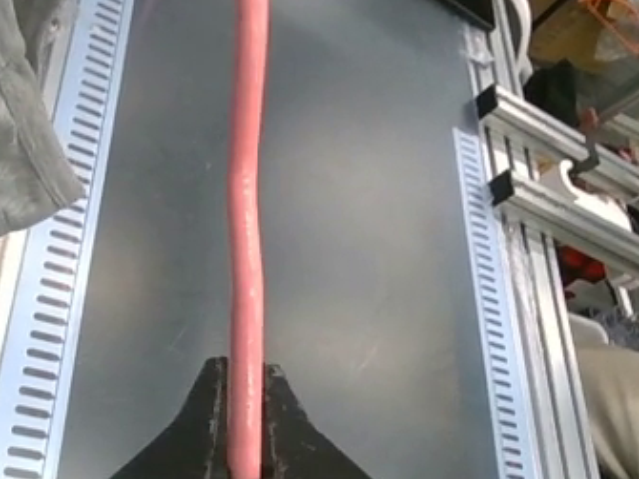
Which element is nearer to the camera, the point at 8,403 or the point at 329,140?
the point at 8,403

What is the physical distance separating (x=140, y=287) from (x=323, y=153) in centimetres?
22.0

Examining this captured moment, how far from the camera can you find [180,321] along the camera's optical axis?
455mm

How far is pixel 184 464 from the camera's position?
85 mm

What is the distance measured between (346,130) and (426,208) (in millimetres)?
98

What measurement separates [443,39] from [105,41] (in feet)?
1.348

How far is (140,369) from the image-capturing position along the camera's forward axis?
42.4 centimetres

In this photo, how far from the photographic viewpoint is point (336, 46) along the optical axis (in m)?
0.691

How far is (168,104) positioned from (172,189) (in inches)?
2.85

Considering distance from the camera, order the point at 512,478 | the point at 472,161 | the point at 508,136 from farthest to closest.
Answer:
the point at 508,136 → the point at 472,161 → the point at 512,478

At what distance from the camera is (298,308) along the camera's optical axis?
1.704ft

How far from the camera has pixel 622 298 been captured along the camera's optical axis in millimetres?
2308

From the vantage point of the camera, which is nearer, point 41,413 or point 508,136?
point 41,413

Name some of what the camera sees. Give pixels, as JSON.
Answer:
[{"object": "pink hanger", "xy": [252, 189]}]

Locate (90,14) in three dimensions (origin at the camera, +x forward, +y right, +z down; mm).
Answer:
(526, -164, -161)

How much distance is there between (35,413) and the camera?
37.6cm

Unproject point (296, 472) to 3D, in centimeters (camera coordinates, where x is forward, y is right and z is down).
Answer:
(8.4, -0.3, 2.7)

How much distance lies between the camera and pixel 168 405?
0.424 m
